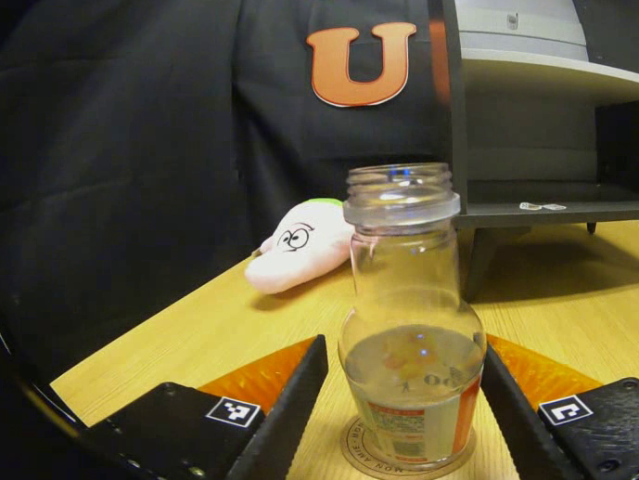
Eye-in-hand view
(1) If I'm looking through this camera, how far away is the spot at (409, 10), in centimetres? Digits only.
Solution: 54.6
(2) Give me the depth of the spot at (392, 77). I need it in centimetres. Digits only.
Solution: 61.3
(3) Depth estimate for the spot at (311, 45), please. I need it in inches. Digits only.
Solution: 26.2
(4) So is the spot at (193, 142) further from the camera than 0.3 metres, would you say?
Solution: Yes.
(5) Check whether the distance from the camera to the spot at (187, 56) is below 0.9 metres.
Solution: Yes.
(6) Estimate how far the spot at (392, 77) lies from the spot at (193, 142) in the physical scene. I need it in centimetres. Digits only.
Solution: 54.4
